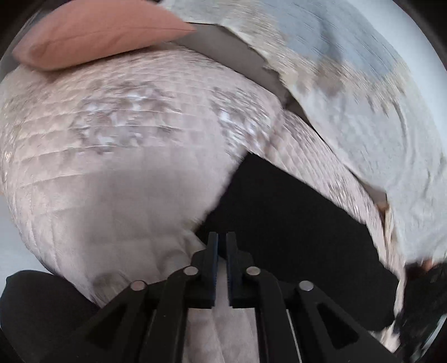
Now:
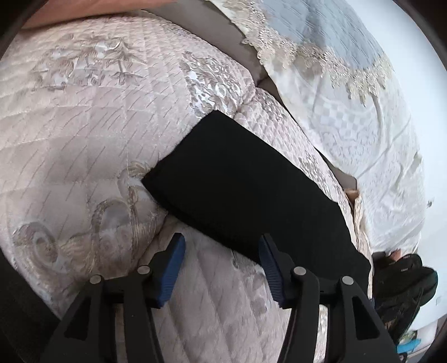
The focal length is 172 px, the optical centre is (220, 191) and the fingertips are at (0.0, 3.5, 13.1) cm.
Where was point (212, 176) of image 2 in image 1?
[251, 222]
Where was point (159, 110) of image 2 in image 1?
[201, 166]
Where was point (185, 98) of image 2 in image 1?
[221, 146]
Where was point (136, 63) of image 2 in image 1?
[172, 113]
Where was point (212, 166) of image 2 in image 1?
[251, 213]
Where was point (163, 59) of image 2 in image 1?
[195, 103]
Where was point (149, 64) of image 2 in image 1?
[184, 112]
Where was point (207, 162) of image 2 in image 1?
[247, 210]
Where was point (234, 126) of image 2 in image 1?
[267, 168]
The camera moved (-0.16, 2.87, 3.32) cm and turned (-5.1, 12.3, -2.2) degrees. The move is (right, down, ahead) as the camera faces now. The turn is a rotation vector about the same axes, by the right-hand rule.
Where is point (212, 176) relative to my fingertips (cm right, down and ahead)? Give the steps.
In image 1: (251, 222)
Lens distortion: small
Corrected for the turn = (251, 222) rotated by (5.1, -12.3, 2.2) degrees = (213, 206)
Parallax in y = 206 − 176 = 30 px
Pixels from centre = 206 − 191 = 15 px
Depth = (focal length × move down − pixels from centre × move ahead) / parallax = (172 × 2.87 − 15 × 3.32) / 30 = (493.64 − 49.8) / 30 = 443.84 / 30 = 14.8 cm
Right of the camera = (x − centre x) × depth / focal length = (212 − 220) × 14.8 / 172 = -0.7 cm
Down from the camera = (y − centre y) × depth / focal length = (176 − 191) × 14.8 / 172 = -1.3 cm
Offset = (right, down, depth) − fingertips = (-0.7, -1.3, 14.8) − (0.0, 3.5, 13.1) = (-0.7, -4.8, 1.7) cm
Between the fingers? no
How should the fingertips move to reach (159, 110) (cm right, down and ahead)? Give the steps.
In image 1: (201, 166)
Lens distortion: too large to triangulate
Depth by eye ≈ 14.1 cm
Right of the camera ≈ -5.7 cm
Down from the camera ≈ -7.6 cm
Offset = (right, down, depth) − fingertips = (-5.7, -7.6, 14.1) − (0.0, 3.5, 13.1) = (-5.7, -11.1, 1.0) cm
Between the fingers? no
